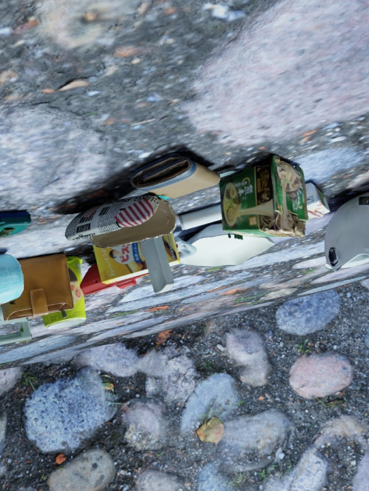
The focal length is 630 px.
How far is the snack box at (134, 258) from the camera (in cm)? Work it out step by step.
Endpoints: (97, 266), (179, 252)
Actual size ~ 14.4 cm
Apparent size = sqrt((179 - 97)**2 + (266 - 252)**2) = 83 px
Distance from the camera = focal length * actual size / apparent size = 630 * 14.4 / 83 = 109.3 cm
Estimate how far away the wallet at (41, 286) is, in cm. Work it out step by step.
Endpoints: (1, 305), (71, 294)
Actual size ~ 12.9 cm
Apparent size = sqrt((71 - 1)**2 + (305 - 294)**2) = 71 px
Distance from the camera = focal length * actual size / apparent size = 630 * 12.9 / 71 = 114.5 cm
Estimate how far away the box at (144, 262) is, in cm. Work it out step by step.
Endpoints: (88, 269), (195, 252)
Actual size ~ 20.6 cm
Apparent size = sqrt((195 - 88)**2 + (269 - 252)**2) = 108 px
Distance from the camera = focal length * actual size / apparent size = 630 * 20.6 / 108 = 120.2 cm
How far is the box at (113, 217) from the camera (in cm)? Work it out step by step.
Endpoints: (64, 235), (174, 210)
Actual size ~ 16.3 cm
Apparent size = sqrt((174 - 64)**2 + (235 - 210)**2) = 113 px
Distance from the camera = focal length * actual size / apparent size = 630 * 16.3 / 113 = 90.9 cm
